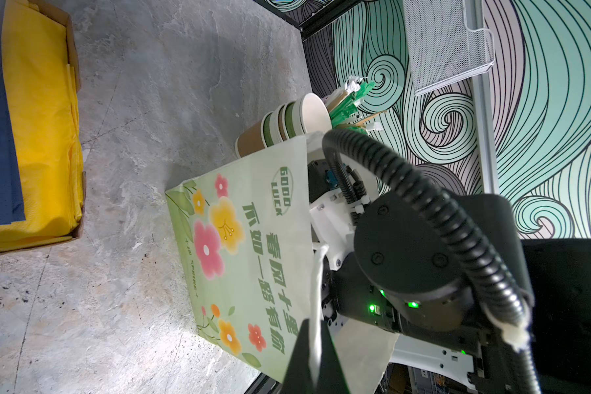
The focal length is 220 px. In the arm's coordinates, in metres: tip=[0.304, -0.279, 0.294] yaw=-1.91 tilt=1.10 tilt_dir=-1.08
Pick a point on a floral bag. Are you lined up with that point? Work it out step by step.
Floral bag: pixel (238, 256)
Going straight down, the gripper lands at: (114, 289)
Gap right in the image ≈ 0.049 m
Gap up in the image ≈ 0.033 m
Image right, in the arm's axes = (cos(yaw), sin(yaw)) = (cos(-1.91), sin(-1.91)) = (-0.333, -0.943)
Image up, in the arm's axes = (-sin(yaw), cos(yaw)) = (0.943, -0.333)
Move = gap right * image right + gap up * image up = 0.049 * (-0.333, -0.943) + 0.033 * (0.943, -0.333) = (0.015, -0.057) m
New position = tip + move = (0.304, -0.279) + (0.015, -0.057) = (0.319, -0.336) m
Distance to move = sqrt(0.015^2 + (-0.057)^2) = 0.059 m
Lined up (within 0.02 m)? 0.059 >= 0.02, so no
